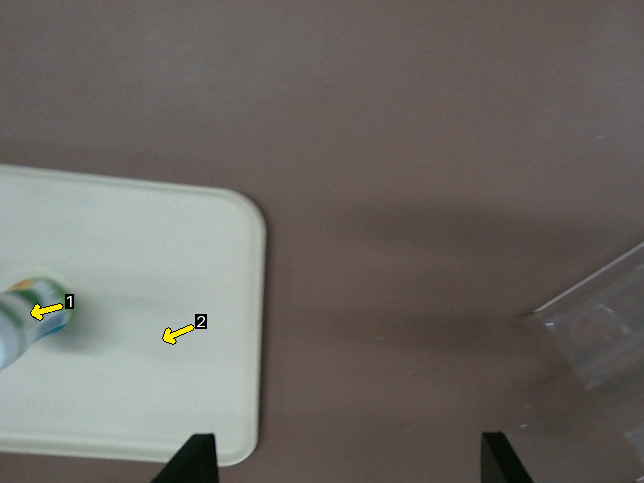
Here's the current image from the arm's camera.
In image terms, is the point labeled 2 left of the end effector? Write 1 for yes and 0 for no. 1
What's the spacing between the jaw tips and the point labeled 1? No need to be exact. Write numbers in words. Thirty-three centimetres.
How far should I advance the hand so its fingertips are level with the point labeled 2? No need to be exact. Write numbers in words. Twenty-five centimetres.
